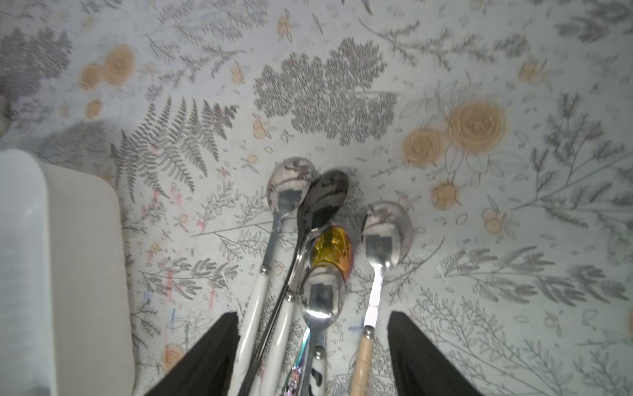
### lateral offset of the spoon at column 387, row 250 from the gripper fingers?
5.5 cm to the right

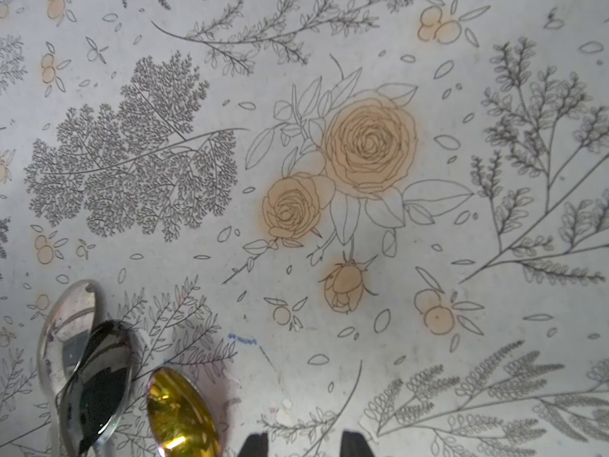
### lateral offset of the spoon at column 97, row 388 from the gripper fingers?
9.5 cm to the left

